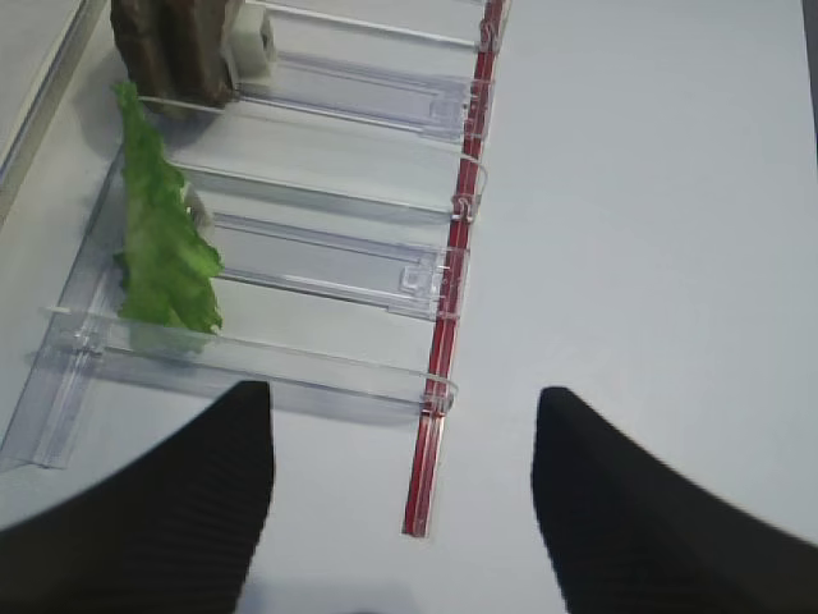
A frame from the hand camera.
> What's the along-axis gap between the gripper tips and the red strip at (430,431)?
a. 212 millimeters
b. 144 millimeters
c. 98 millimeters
b
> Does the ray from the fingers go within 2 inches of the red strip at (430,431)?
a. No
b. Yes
a
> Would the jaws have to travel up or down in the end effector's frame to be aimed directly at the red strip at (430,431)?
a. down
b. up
a
